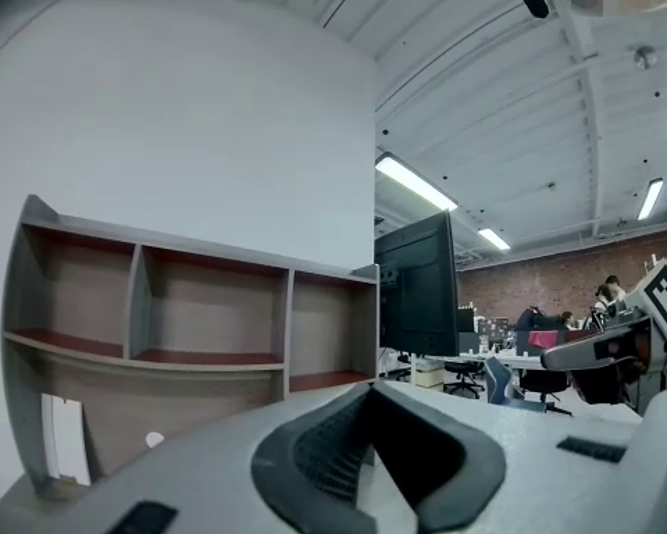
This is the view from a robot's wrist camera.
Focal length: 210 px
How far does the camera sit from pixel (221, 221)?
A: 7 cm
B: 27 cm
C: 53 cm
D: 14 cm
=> C
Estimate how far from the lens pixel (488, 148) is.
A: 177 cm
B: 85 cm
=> A
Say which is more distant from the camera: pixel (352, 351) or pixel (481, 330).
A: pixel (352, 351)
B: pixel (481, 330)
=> B
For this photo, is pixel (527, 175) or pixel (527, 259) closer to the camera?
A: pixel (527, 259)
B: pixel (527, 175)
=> B
